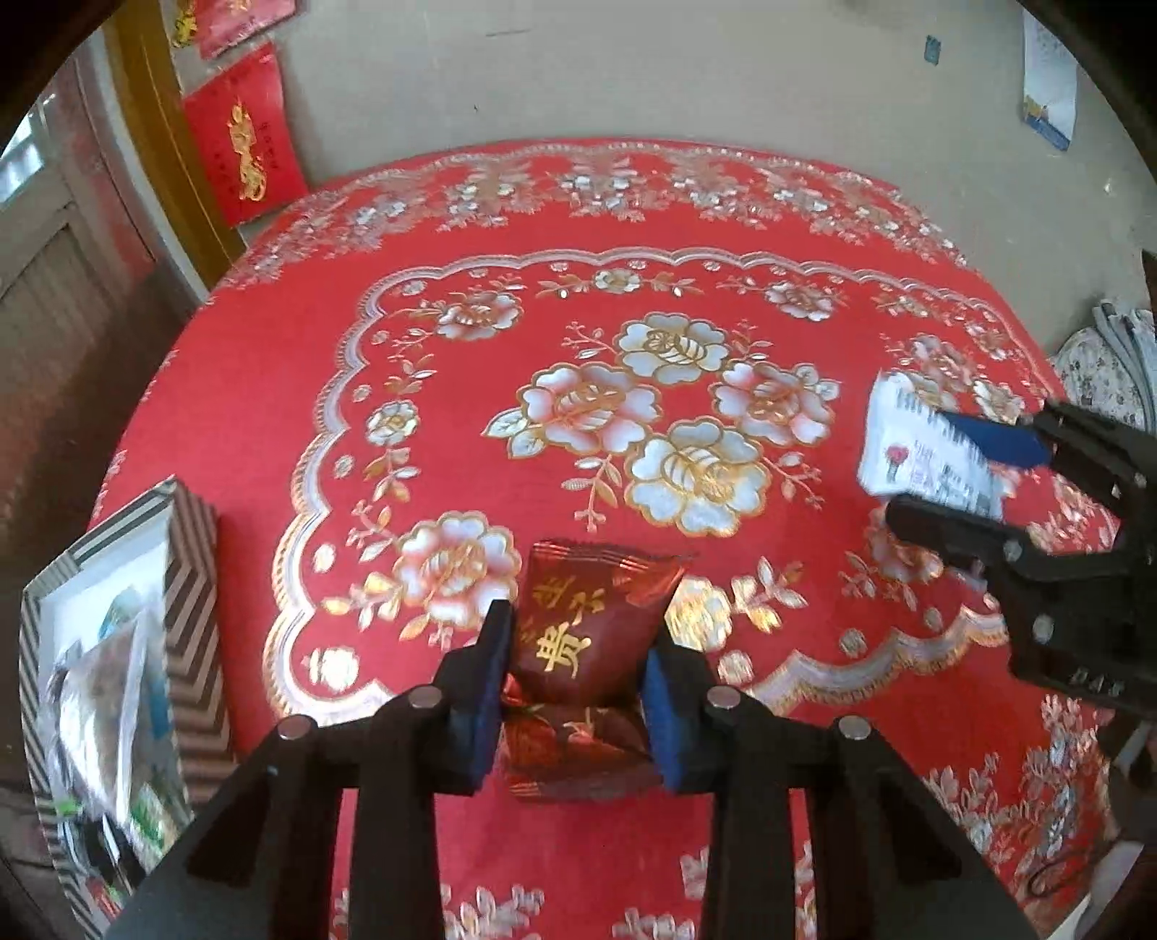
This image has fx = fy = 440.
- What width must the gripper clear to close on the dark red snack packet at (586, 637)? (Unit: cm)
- I'd estimate 3 cm.
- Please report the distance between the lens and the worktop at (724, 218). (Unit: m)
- It's 0.29 m away.
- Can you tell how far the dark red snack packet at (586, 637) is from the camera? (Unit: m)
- 0.10 m from the camera.
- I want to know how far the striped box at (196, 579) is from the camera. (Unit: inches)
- I'd say 6 in.
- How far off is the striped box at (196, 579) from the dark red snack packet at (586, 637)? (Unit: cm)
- I'd say 17 cm.
